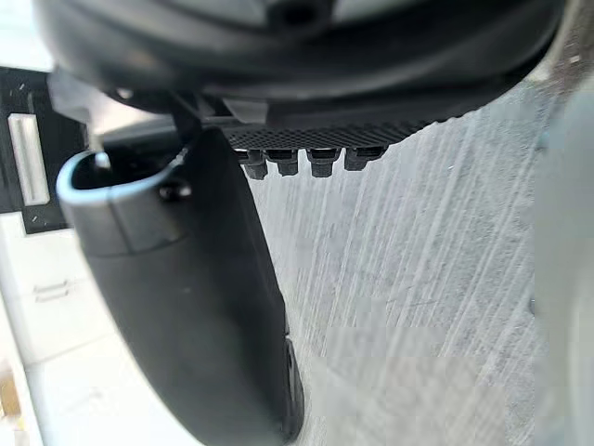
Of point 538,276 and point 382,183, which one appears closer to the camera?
point 538,276

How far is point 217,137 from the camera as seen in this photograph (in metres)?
0.063

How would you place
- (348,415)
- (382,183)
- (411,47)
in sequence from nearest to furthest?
(411,47) → (382,183) → (348,415)

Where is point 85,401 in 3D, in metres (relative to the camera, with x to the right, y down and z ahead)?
(-1.034, 0.830, 1.332)

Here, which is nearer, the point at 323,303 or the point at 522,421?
the point at 522,421

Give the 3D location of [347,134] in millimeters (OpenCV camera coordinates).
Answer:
(15, -30, 89)

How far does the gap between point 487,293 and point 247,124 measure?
2.189 feet

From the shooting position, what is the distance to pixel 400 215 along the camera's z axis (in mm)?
676

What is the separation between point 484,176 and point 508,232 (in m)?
0.118

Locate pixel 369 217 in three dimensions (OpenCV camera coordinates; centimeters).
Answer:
(18.0, -2.8, 73.5)

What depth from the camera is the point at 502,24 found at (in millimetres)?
51

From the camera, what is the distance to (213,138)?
6.2 cm

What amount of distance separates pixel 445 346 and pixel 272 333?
73.5 centimetres

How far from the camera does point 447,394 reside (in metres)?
0.688

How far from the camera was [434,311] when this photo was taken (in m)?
0.667

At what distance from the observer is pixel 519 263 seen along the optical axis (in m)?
0.533

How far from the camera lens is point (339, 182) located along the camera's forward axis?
2.562ft

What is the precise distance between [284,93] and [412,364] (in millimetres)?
837

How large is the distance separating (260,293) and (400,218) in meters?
0.660

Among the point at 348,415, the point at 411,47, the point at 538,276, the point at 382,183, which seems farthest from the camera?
the point at 348,415

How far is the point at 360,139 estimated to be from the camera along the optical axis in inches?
3.64

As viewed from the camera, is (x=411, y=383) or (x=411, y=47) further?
(x=411, y=383)

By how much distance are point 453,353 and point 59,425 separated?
1636mm
